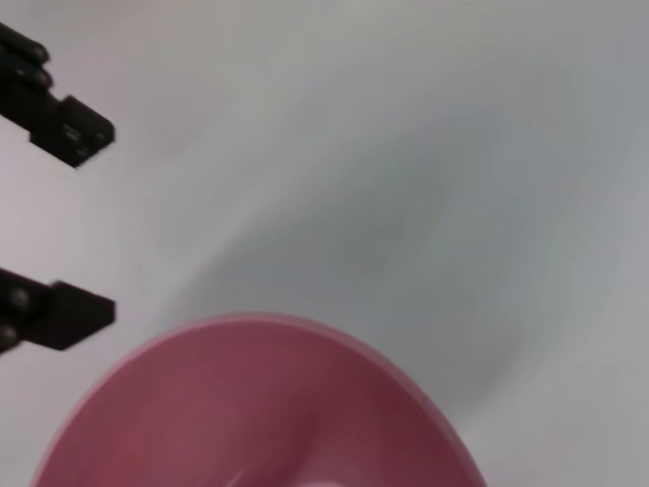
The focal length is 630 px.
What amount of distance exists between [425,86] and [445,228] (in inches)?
2.12

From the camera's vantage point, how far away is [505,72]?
0.23 meters

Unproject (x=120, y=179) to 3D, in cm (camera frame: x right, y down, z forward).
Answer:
(-7.4, -2.3, 24.8)

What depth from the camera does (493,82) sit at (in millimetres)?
230

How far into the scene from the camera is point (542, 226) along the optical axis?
21.8 cm

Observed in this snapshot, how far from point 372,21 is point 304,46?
0.090 ft

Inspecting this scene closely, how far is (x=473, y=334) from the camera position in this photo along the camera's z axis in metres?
0.21

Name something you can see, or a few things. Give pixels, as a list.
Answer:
- bowl (255,407)

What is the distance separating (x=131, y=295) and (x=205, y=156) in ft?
0.20

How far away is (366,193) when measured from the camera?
0.23 m

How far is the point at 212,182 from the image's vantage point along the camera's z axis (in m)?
0.24

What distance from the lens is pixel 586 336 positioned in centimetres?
21.0

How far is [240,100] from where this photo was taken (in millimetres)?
247

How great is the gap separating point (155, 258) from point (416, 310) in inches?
3.93

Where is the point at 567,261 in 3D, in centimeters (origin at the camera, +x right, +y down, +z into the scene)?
(8.8, 0.8, 21.5)
